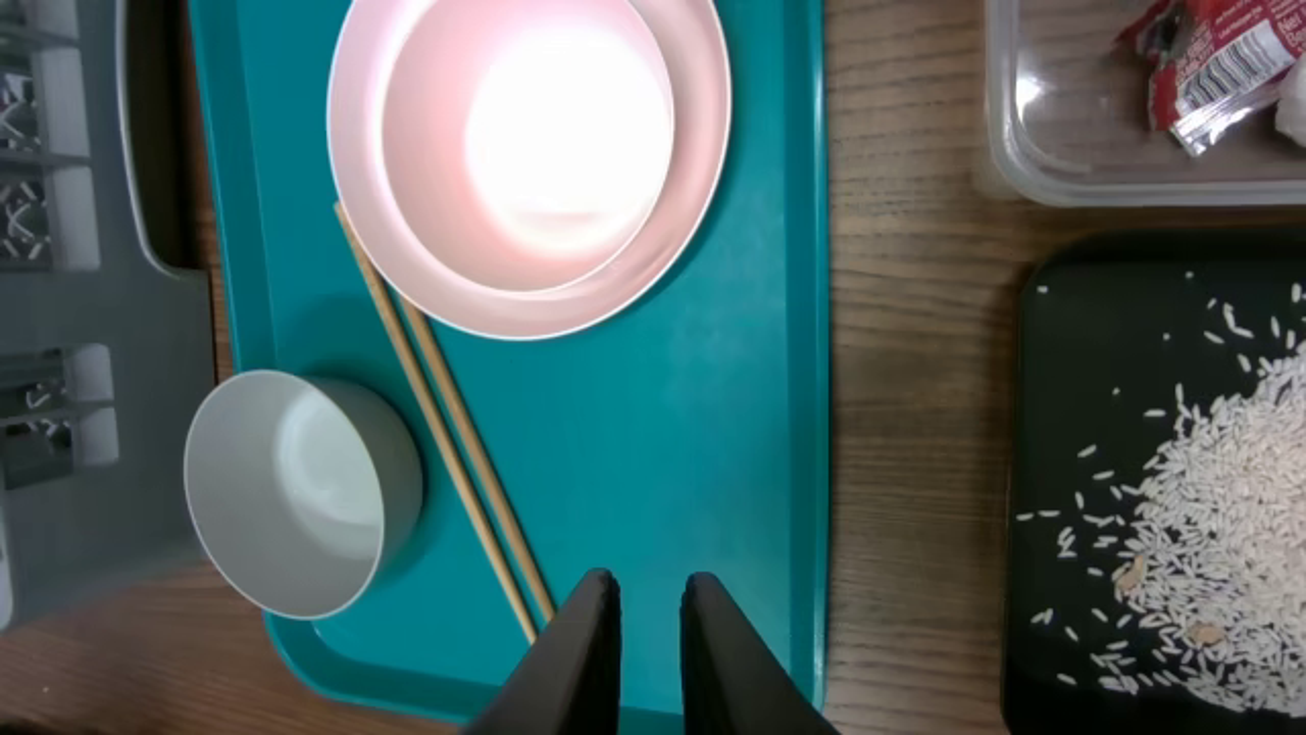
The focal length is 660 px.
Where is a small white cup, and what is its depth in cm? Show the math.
Position in the image: (300, 452)
Endpoints: (187, 481), (420, 513)
Apparent size = sqrt((420 - 187)^2 + (513 - 481)^2) = 235 px
Actual size ≈ 11.8 cm
Depth = focal length * actual size / apparent size = 660 * 11.8 / 235 = 33.1 cm
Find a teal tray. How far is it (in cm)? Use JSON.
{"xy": [656, 417], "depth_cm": 30.0}
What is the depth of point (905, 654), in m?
0.285
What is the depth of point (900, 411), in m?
0.271
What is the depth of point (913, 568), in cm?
27.9
